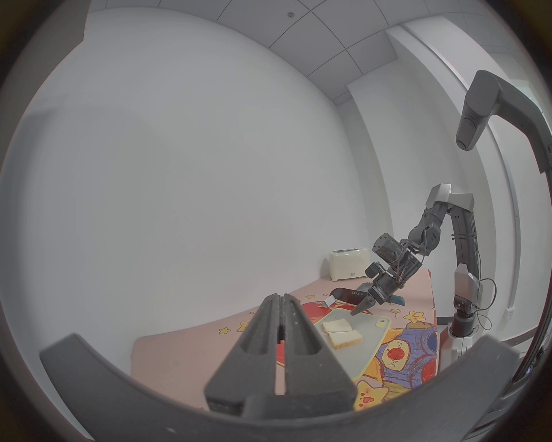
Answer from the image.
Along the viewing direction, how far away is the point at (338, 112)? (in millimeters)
Close to 1846 mm.
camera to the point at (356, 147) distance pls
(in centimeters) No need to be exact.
Around 175 cm.
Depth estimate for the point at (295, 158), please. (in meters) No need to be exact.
It's roughly 0.89 m from the lens.
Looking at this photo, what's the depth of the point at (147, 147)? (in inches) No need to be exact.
I'd estimate 15 in.
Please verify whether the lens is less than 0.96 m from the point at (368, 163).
no
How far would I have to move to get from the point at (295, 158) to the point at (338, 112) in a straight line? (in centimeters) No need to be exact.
About 173 cm, straight-line.
